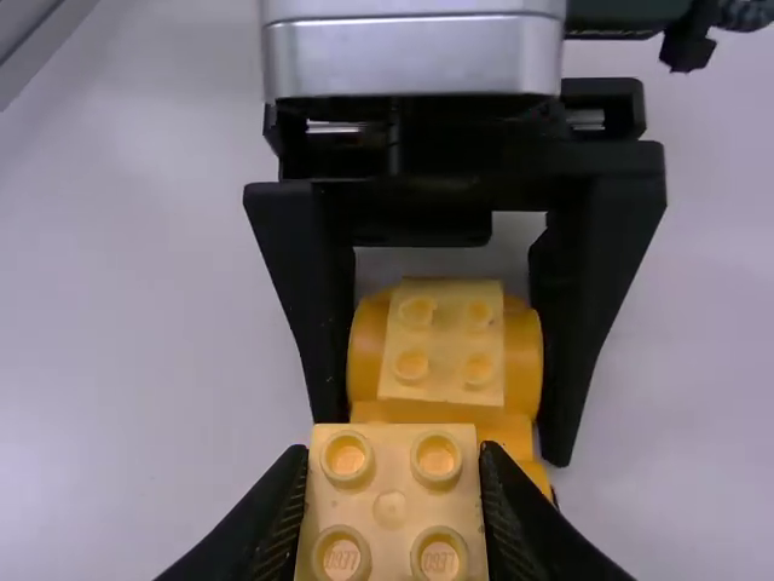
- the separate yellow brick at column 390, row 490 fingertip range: 0.011 m.
